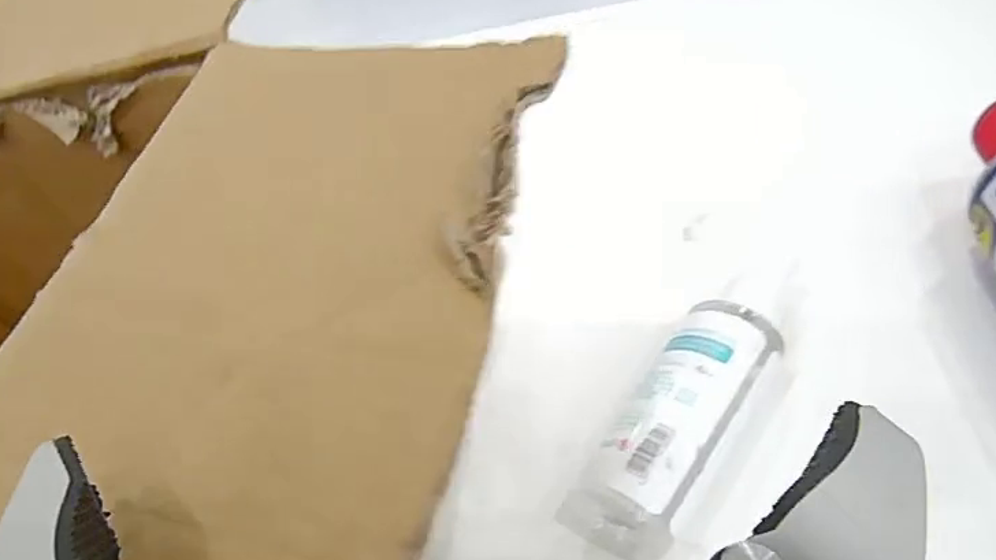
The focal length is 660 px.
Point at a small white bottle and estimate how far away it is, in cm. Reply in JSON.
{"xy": [647, 460], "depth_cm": 23.1}
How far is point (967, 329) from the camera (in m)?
0.247
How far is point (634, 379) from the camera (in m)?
0.284
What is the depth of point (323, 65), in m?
0.197
